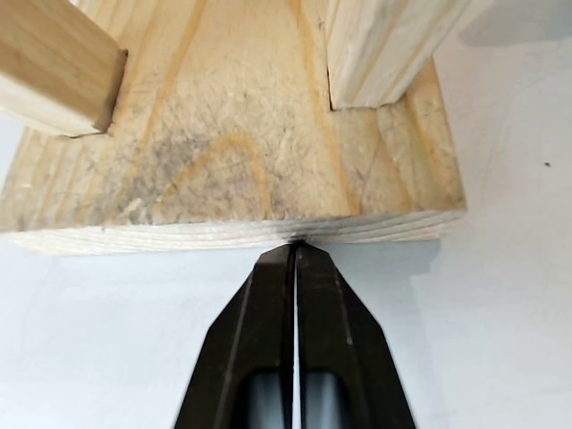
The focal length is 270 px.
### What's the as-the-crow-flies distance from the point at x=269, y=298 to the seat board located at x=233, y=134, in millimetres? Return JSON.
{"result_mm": 52}

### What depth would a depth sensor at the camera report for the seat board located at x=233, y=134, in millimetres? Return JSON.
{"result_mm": 84}

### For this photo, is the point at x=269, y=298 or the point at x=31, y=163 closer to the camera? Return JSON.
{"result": "point at x=269, y=298"}

